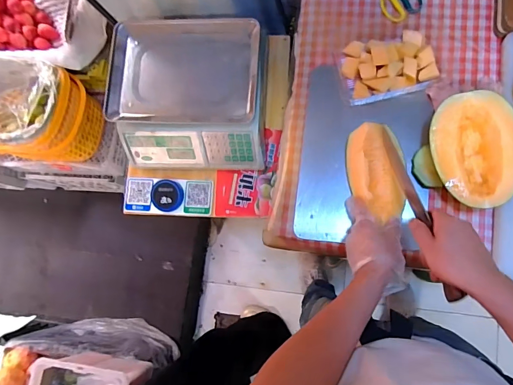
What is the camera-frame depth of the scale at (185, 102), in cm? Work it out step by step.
Edge pixels: (105, 93), (264, 93)
Actual span across the view ≈ 36.4 cm
Apparent span = 264 - 105 = 159 px
Focal length ≈ 350 px
Depth = focal length × actual span / apparent span = 350 × 36.4 / 159 = 80.1 cm
